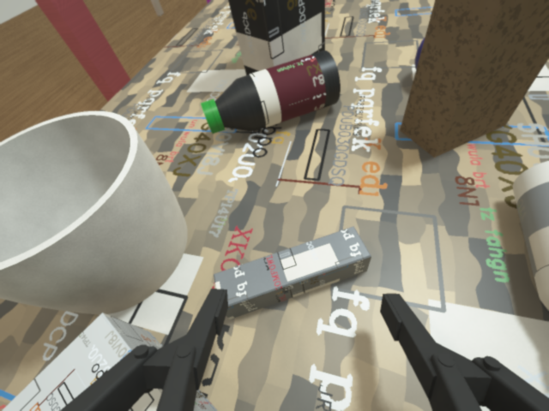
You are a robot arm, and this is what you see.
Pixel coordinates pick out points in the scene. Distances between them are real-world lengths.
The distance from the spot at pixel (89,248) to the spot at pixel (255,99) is 7 inches.
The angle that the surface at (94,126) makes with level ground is 89°.
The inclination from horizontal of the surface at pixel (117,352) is 0°.
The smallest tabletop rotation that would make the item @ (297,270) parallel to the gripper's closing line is 18°.
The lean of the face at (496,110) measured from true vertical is 0°.
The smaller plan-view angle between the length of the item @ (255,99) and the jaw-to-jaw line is 20°.
